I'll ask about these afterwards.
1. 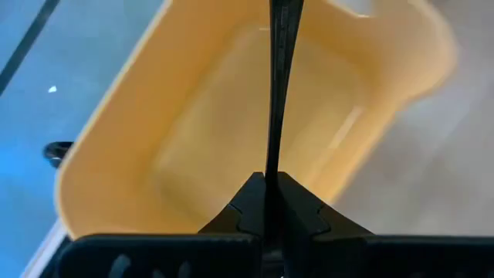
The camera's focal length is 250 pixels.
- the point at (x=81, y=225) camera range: 14.3cm
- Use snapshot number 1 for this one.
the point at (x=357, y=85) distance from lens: 18.9cm
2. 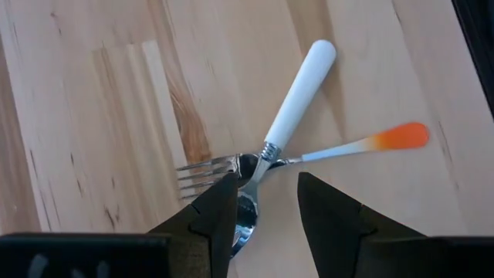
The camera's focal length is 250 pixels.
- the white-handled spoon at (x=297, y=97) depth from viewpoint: 15.6cm
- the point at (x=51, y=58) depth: 14.8cm
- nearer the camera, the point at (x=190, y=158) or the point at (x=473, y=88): The point at (x=190, y=158)
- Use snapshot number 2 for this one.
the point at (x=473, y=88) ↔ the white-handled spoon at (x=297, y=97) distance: 13.9cm
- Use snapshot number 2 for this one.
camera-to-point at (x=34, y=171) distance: 14.0cm
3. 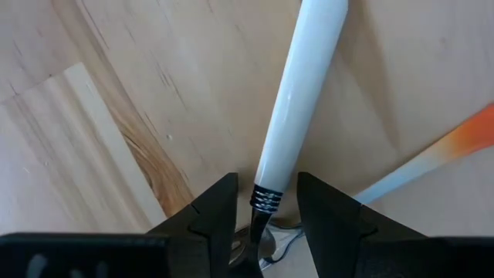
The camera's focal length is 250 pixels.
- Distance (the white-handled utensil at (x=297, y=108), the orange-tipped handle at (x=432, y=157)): 6.2cm
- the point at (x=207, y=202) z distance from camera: 7.5cm
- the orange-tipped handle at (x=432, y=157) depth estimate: 10.1cm
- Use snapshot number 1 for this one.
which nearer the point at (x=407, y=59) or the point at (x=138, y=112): The point at (x=407, y=59)
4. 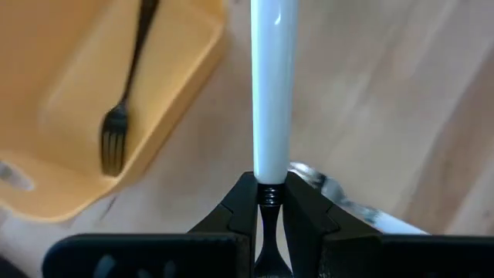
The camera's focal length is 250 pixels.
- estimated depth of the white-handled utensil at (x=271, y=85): 8.3cm
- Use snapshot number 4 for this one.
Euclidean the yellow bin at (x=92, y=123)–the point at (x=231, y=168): 13.3cm
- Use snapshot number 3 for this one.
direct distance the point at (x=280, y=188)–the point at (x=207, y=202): 3.1cm
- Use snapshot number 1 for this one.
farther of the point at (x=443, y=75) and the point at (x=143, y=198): The point at (x=143, y=198)
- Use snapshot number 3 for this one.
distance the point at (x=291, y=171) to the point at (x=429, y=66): 7.0cm
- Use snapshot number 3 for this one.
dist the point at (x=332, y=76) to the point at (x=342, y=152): 3.1cm
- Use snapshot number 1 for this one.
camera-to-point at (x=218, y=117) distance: 20.6cm
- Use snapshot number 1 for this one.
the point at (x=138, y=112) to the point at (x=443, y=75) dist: 17.1cm
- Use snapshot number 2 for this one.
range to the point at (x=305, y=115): 16.4cm
